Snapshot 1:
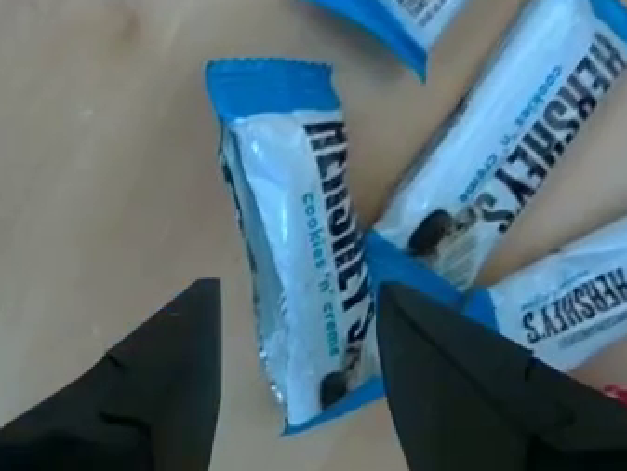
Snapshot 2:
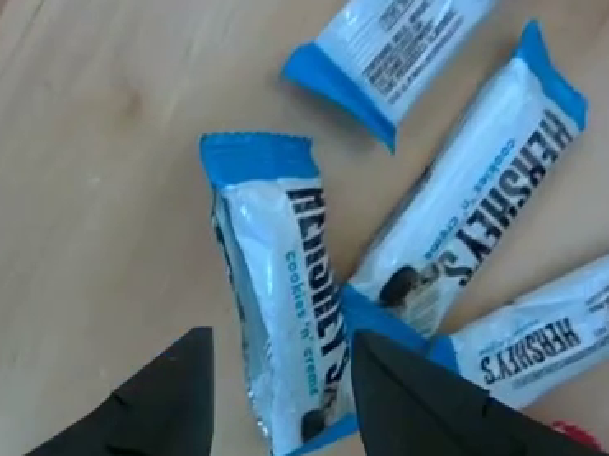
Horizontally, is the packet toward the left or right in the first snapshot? right
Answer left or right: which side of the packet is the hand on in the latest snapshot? left
